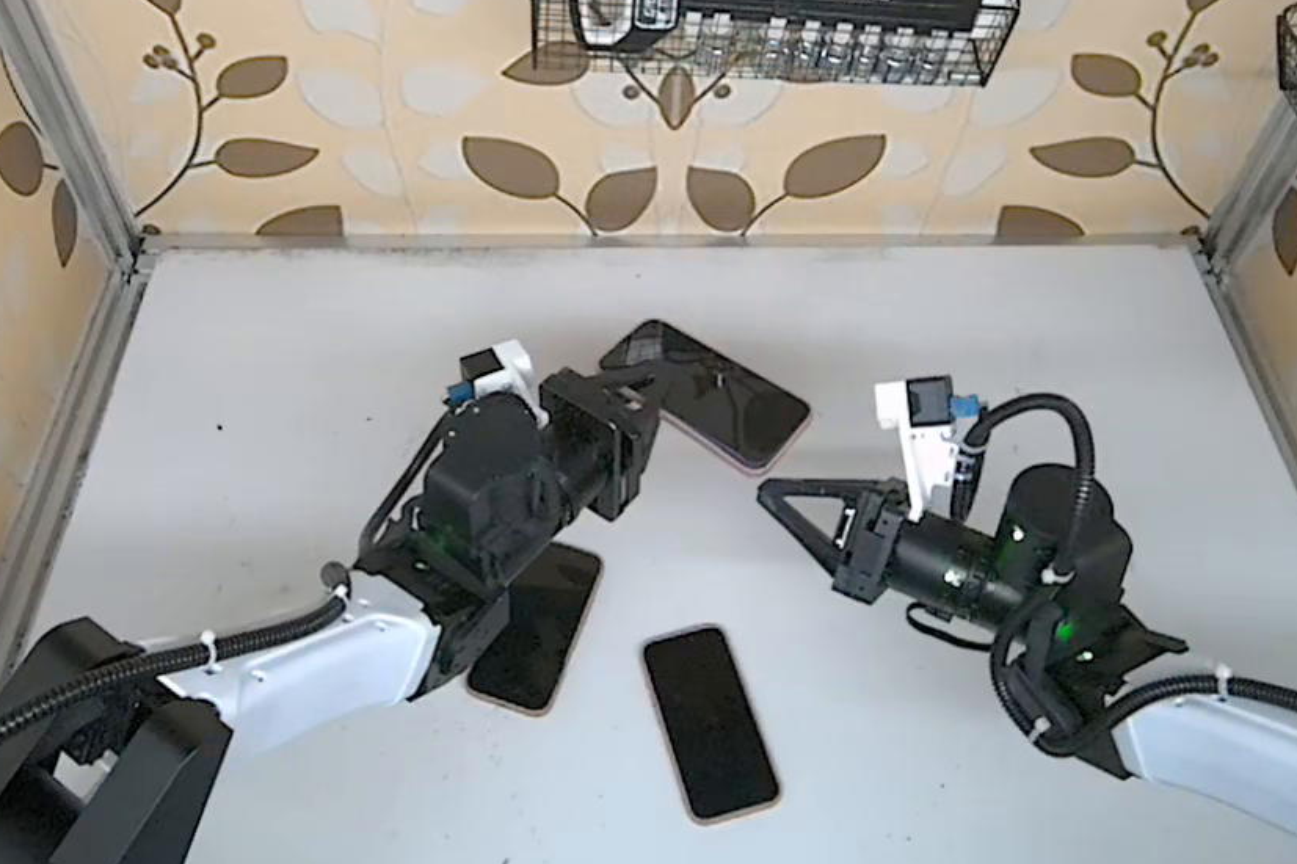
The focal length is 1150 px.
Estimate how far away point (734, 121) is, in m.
1.14
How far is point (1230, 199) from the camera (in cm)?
119.9
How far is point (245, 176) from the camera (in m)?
1.21
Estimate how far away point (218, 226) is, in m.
1.26
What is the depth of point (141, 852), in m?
0.44
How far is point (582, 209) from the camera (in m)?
1.24
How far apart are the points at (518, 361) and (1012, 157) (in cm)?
63.5
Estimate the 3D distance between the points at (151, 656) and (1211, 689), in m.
0.51
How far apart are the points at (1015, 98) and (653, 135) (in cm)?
35.3
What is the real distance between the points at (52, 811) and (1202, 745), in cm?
53.5
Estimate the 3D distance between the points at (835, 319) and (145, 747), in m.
0.87
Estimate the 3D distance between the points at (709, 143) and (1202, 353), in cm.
53.3
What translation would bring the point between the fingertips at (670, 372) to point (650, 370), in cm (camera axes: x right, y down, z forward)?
-1.5, -0.1, -1.1
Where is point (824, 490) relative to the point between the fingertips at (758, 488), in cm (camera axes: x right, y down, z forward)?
3.9, -0.3, -3.5
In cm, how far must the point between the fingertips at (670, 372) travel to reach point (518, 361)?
10.9
